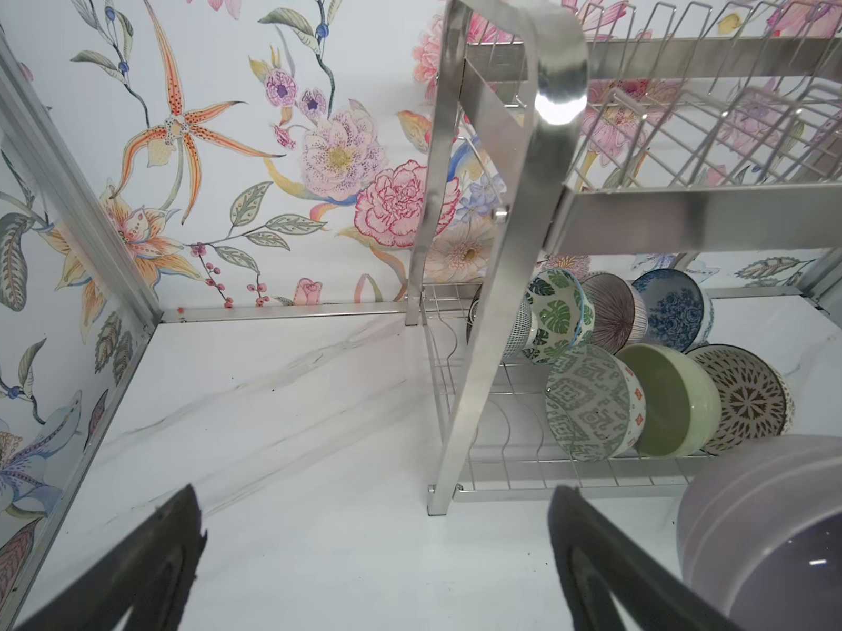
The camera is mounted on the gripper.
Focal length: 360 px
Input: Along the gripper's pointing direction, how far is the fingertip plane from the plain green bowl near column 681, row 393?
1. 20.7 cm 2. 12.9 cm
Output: 1. 20.7 cm
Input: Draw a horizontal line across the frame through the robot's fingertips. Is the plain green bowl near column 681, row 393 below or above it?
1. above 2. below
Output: 1. above
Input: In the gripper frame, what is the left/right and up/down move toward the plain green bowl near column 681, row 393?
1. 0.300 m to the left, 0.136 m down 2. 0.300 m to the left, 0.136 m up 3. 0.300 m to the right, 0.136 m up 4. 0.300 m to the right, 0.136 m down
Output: 4. 0.300 m to the right, 0.136 m down
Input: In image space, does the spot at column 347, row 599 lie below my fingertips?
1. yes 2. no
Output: 1. yes
